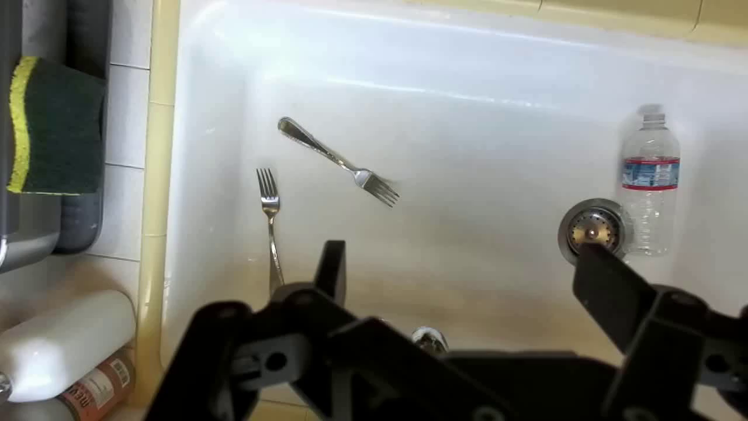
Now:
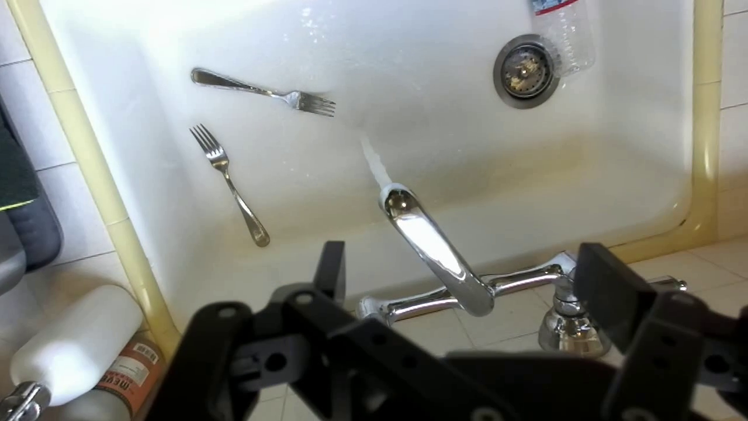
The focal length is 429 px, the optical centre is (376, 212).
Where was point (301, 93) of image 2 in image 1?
[371, 175]
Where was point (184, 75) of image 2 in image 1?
[273, 120]
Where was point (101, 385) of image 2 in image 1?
[64, 395]
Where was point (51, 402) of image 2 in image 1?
[10, 398]
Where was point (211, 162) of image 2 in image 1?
[263, 206]
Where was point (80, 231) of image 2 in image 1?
[116, 231]
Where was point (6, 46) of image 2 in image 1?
[133, 51]
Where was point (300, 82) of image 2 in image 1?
[374, 164]
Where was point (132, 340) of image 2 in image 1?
[114, 355]
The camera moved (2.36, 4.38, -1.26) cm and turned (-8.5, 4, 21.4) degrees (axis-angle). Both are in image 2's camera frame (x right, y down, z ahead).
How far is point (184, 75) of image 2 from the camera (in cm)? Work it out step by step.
Match in image 1: (273, 120)
Lens distortion: small
Without the rotation = (273, 120) rotated by (8.5, -4, -21.4) degrees = (196, 103)
Parallax in y = 103 - 75 = 28 px
Pixels from centre = 103 - 212 = -109 px
Depth = (focal length × move down - pixels from centre × move ahead) / parallax = (429 × 4.38 - (-109) × (-1.26)) / 28 = (1879.02 - 137.34) / 28 = 1741.68 / 28 = 62.2 cm
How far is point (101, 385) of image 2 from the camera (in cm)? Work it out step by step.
Match in image 1: (64, 395)
Lens distortion: small
Without the rotation = (64, 395) rotated by (8.5, -4, -21.4) degrees = (117, 434)
Parallax in y = 434 - 385 = 49 px
Pixels from centre = 434 - 212 = 222 px
Depth = (focal length × move down - pixels from centre × move ahead) / parallax = (429 × 4.38 - 222 × (-1.26)) / 49 = (1879.02 - (-279.72)) / 49 = 2158.74 / 49 = 44.1 cm
